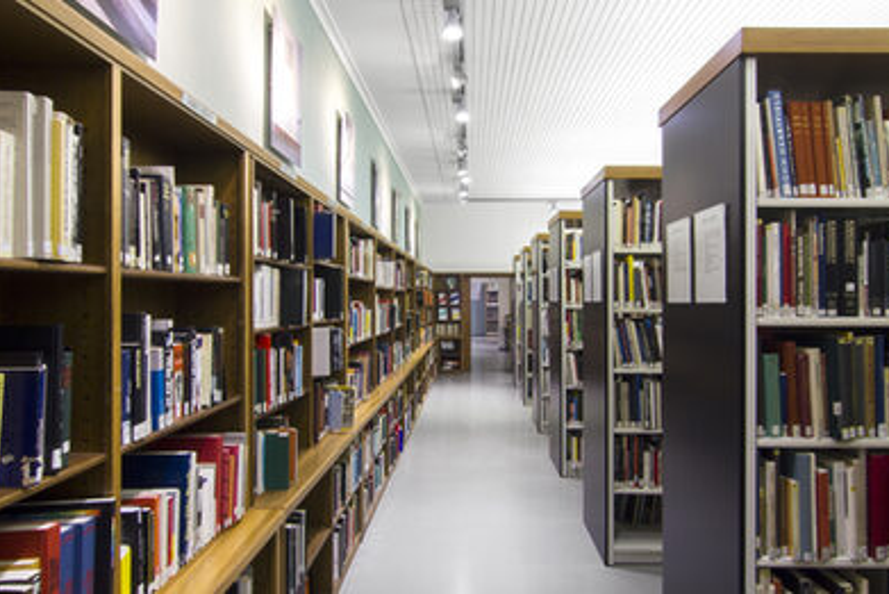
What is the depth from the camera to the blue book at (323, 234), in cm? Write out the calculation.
Opposite edges: (325, 209), (325, 259)
Real size parallel to the image plane ≈ 28.7 cm
Size in pixels = 259 - 209 = 50 px
Focal length ≈ 590 px
Distance from the camera = focal length × real size / size in pixels = 590 × 28.7 / 50 = 338.7 cm
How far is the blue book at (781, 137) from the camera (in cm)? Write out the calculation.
Opposite edges: (774, 90), (784, 197)
Real size parallel to the image plane ≈ 35.2 cm
Size in pixels = √((784 - 774)² + (197 - 90)²) = 107 px
Distance from the camera = focal length × real size / size in pixels = 590 × 35.2 / 107 = 194.1 cm
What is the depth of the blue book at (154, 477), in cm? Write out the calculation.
Opposite edges: (181, 451), (181, 564)
Real size parallel to the image plane ≈ 34.0 cm
Size in pixels = 564 - 451 = 113 px
Distance from the camera = focal length × real size / size in pixels = 590 × 34.0 / 113 = 177.5 cm
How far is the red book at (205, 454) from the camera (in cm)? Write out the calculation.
Opposite edges: (165, 439), (231, 524)
Real size parallel to the image plane ≈ 37.2 cm
Size in pixels = √((231 - 165)² + (524 - 439)²) = 108 px
Distance from the camera = focal length × real size / size in pixels = 590 × 37.2 / 108 = 203.2 cm
